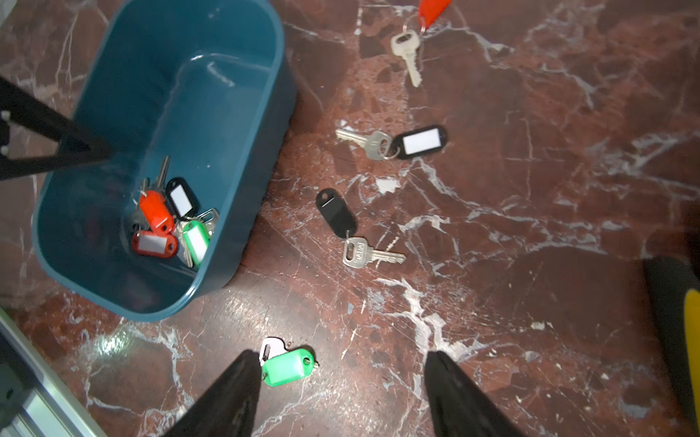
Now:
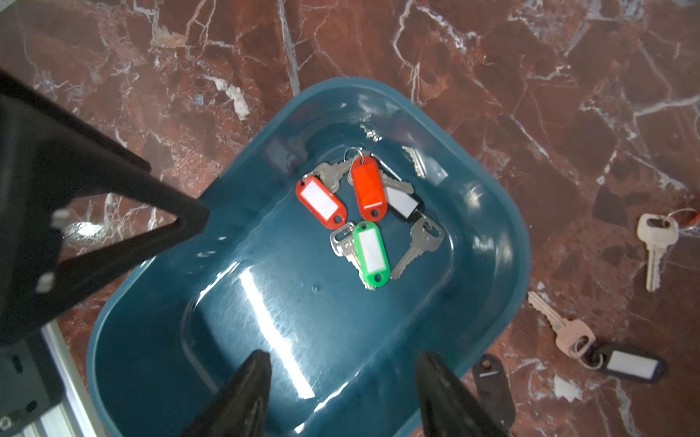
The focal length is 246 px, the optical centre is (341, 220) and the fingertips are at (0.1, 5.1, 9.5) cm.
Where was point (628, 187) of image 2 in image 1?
[377, 26]
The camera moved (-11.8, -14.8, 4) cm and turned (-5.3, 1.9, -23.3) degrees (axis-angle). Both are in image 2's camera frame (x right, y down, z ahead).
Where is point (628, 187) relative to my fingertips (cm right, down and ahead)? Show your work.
In image 1: (377, 26)
Lens distortion: small
With the camera's turn undone = (377, 26) rotated by (5.3, -1.9, 23.3) degrees = (455, 21)
Disparity in x = 455 − 628 = -173 px
Pixels from centre = 455 − 341 = 114 px
Depth = (focal length × move right − pixels from centre × move ahead) / disparity = (246 × (-11.8) − 114 × 4) / (-173) = (-2902.8 − 456) / (-173) = -3358.8 / (-173) = 19.4 cm
Right of the camera ≈ 22.7 cm
Down from the camera ≈ -2.4 cm
From the fingertips = (right, down, depth) − fingertips = (22.7, -2.4, 19.4) − (0.1, 5.1, 9.5) = (22.6, -7.5, 9.9) cm
Would closing now pinch that exact spot? no
